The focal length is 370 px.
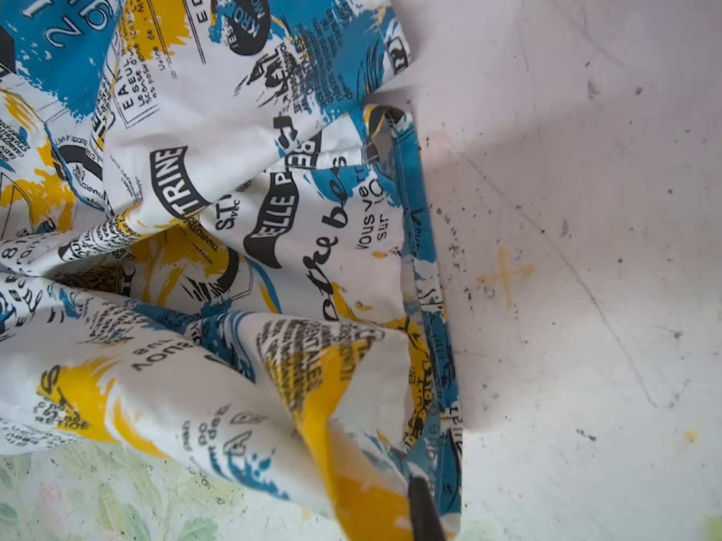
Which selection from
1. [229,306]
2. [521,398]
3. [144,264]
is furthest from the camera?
[144,264]

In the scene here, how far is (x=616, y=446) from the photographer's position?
14.2 cm

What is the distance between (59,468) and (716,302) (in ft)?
1.490

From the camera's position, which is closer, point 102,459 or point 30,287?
point 30,287

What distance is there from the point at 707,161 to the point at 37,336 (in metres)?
0.315

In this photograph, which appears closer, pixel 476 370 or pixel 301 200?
pixel 476 370

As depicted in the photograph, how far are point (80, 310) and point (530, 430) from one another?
0.766 ft

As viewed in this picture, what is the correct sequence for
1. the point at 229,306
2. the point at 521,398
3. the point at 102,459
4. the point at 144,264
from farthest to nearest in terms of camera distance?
the point at 102,459 → the point at 144,264 → the point at 229,306 → the point at 521,398

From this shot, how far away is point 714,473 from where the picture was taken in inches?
4.98

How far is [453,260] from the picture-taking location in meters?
0.173

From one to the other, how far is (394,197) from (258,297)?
0.095 metres

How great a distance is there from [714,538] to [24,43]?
1.444 ft

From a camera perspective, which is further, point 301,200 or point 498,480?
point 301,200

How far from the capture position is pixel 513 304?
16.1cm

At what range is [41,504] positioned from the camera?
33.8 centimetres

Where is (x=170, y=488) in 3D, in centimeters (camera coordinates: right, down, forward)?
(-13.1, 14.4, 26.7)

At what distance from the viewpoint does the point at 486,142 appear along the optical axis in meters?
0.165

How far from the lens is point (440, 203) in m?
0.175

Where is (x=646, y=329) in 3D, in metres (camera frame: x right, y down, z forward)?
(0.119, 0.023, 0.137)

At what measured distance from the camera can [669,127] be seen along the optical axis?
0.133 m

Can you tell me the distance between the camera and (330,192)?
0.630ft

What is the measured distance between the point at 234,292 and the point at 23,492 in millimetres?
306

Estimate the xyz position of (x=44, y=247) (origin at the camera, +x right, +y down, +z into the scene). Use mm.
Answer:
(-179, -12, 235)
